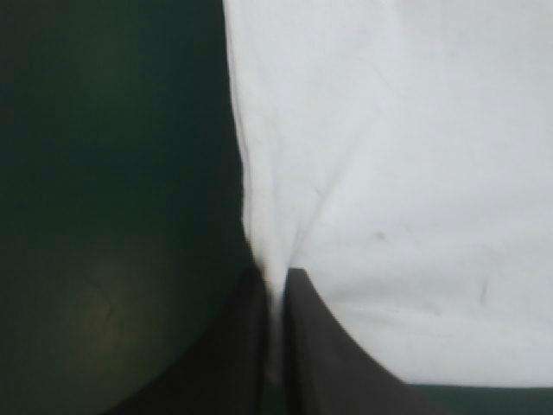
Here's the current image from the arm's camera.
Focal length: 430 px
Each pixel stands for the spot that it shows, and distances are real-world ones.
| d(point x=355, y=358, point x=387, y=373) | 0.7 centimetres |
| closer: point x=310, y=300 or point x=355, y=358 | point x=355, y=358 |
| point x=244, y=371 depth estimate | 7.0 centimetres |
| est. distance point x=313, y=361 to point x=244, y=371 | 1.2 centimetres |
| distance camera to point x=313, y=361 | 7.3 centimetres |
